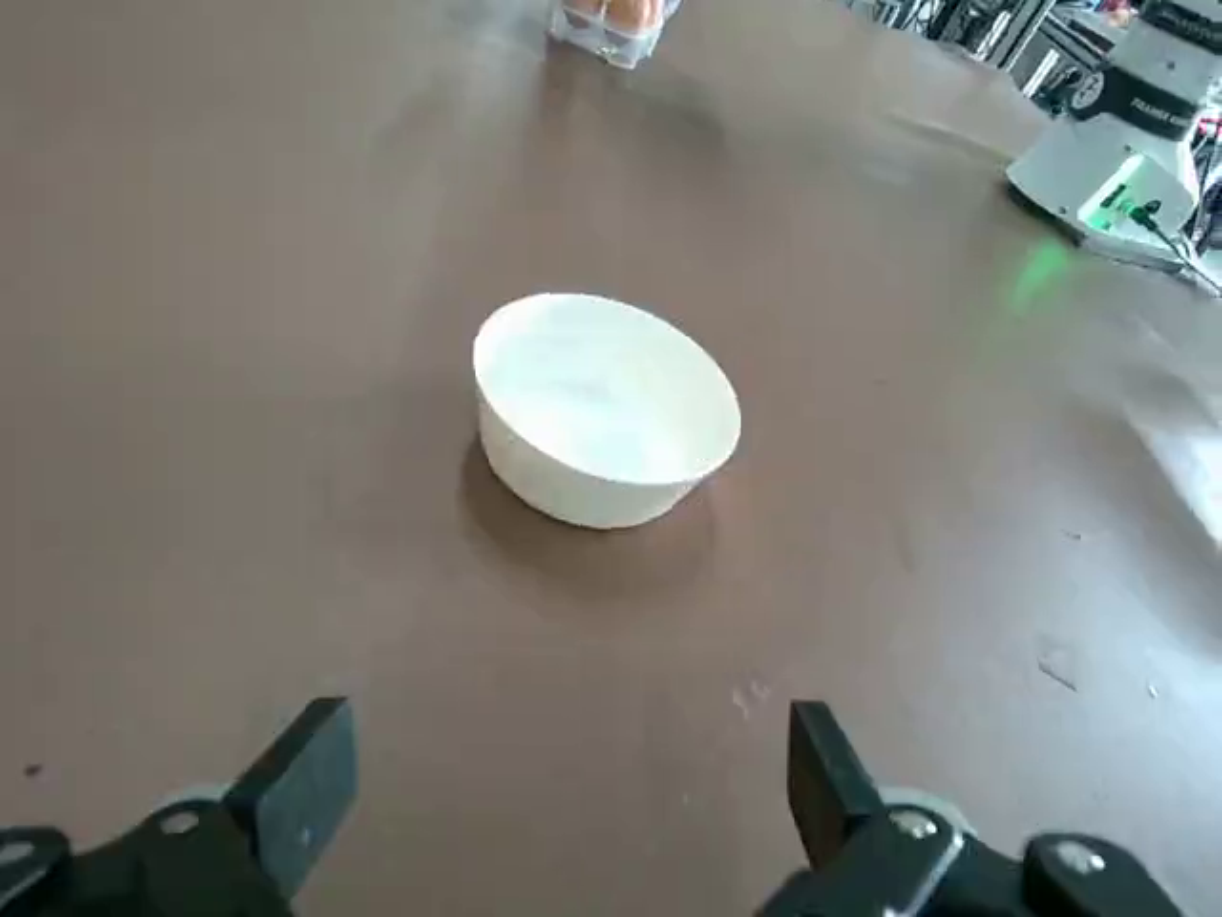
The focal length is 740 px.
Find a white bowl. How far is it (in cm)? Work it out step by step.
Location: (608, 415)
Edges: (480, 411), (737, 411)
Size in the image = 737 − 480 = 257 px
Actual size ≈ 11.4 cm
Depth = focal length × actual size ÷ size in the image = 740 × 11.4 ÷ 257 = 32.8 cm
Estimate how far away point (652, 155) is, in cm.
61.8
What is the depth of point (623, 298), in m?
0.46
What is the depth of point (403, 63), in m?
0.59
